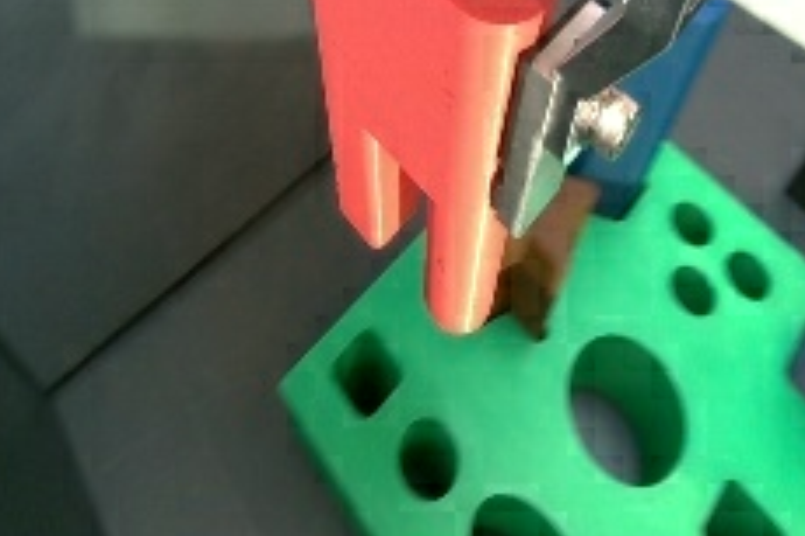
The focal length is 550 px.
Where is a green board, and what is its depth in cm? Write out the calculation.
Position in the image: (726, 530)
Endpoints: (288, 399), (803, 399)
Apparent size = 803 - 288 = 515 px
Actual size: about 23.1 cm
Distance from the camera = focal length * actual size / apparent size = 550 * 23.1 / 515 = 24.7 cm
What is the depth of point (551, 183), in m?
0.127
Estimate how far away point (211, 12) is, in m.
0.316
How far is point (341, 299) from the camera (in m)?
0.321
